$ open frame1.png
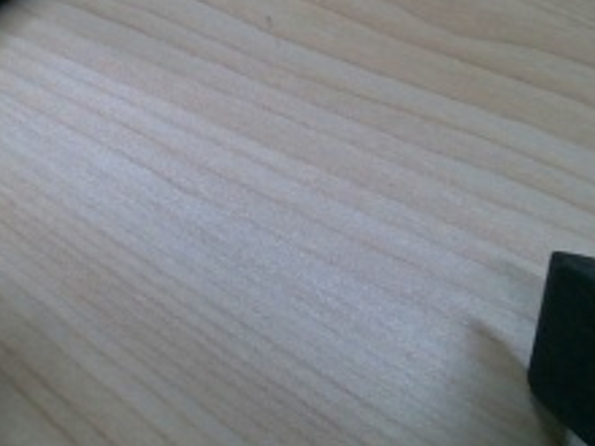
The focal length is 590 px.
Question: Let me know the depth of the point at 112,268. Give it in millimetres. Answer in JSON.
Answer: {"value_mm": 102}

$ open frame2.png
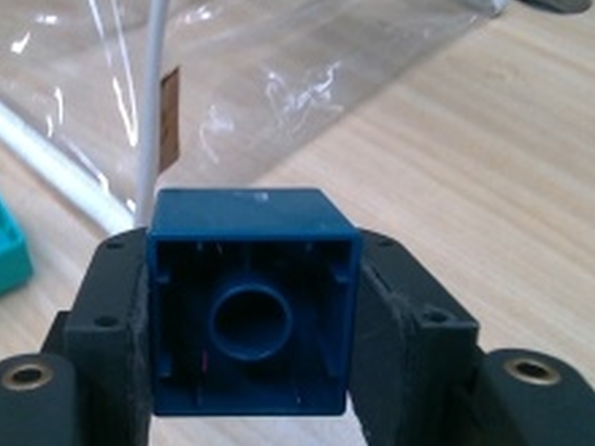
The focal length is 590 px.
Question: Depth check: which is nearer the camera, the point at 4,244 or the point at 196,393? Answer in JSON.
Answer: {"value": "point at 196,393"}

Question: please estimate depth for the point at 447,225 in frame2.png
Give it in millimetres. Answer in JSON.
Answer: {"value_mm": 226}

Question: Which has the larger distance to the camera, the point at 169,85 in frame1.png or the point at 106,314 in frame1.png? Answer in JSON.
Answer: {"value": "point at 169,85 in frame1.png"}

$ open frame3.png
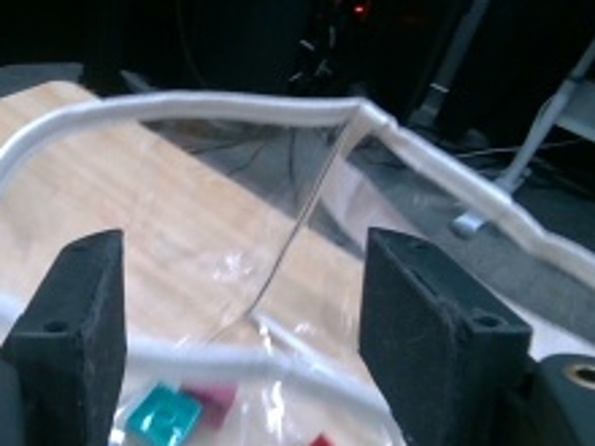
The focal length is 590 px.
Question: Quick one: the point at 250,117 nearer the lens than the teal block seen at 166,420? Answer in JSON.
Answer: {"value": true}

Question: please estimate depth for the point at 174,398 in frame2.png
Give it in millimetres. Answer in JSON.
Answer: {"value_mm": 89}

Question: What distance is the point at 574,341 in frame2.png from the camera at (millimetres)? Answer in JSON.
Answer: {"value_mm": 203}

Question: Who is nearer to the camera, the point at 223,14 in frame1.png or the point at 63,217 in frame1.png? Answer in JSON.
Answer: {"value": "point at 63,217 in frame1.png"}

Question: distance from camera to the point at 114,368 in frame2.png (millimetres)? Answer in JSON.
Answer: {"value_mm": 68}

